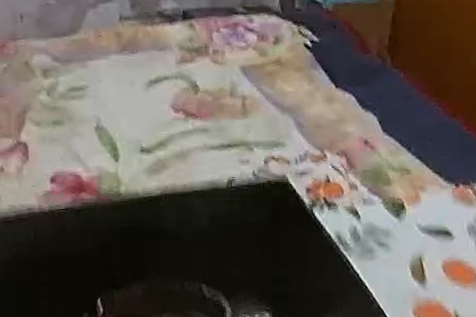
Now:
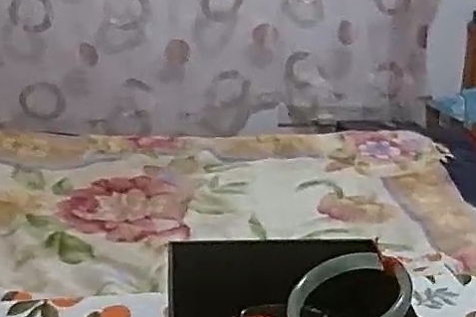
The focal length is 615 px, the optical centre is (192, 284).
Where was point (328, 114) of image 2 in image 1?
[173, 3]
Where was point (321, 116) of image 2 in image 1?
[165, 6]
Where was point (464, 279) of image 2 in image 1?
[395, 209]
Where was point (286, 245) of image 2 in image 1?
[144, 204]
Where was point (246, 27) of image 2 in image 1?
out of view
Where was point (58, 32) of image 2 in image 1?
out of view
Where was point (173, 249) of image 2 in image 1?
out of view
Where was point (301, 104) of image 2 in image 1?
out of view
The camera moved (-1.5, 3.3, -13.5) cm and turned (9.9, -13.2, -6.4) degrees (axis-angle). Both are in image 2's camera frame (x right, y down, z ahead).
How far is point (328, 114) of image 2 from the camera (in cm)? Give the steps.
In image 1: (173, 3)
Lens distortion: too large to triangulate
Depth ~ 218.9 cm
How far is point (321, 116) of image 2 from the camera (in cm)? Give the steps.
In image 1: (165, 6)
Lens distortion: too large to triangulate
Depth ~ 219.4 cm
